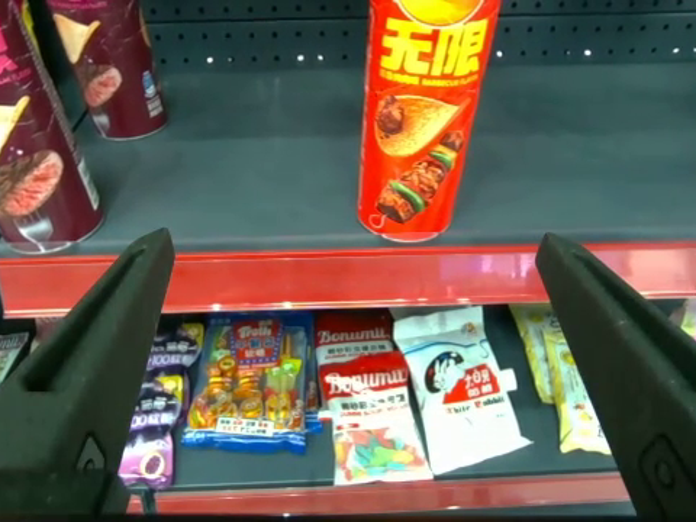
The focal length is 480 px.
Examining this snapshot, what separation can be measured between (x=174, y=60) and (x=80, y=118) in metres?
0.129

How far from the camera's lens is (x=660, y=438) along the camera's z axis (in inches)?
3.22

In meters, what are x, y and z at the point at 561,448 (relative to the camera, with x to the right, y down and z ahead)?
(0.280, 0.247, 0.633)

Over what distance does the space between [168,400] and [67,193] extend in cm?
43.3

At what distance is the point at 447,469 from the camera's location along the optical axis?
1.993 feet

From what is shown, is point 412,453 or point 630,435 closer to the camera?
point 630,435

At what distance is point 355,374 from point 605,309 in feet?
1.887

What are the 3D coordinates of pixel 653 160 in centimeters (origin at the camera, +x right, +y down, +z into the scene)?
(24.7, -8.2, 39.8)

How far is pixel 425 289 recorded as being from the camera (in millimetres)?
311

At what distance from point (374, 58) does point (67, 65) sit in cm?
37.0

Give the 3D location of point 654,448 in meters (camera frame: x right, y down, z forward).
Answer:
(0.052, 0.032, 0.083)

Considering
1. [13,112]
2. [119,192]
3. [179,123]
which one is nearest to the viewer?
[13,112]

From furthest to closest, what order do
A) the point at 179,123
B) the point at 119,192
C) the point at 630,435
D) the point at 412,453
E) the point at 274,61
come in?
the point at 412,453
the point at 274,61
the point at 179,123
the point at 119,192
the point at 630,435

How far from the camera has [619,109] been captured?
466 mm

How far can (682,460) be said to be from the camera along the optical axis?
0.077 m

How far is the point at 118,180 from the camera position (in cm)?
35.4

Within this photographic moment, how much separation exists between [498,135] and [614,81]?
189mm

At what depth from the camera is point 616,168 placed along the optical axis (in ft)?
1.267

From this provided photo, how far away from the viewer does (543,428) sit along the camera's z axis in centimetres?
65.3

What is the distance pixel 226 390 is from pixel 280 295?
1.254ft

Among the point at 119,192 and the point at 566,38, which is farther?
the point at 566,38

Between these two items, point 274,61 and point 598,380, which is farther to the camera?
point 274,61

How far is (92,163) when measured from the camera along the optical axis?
37.3 centimetres
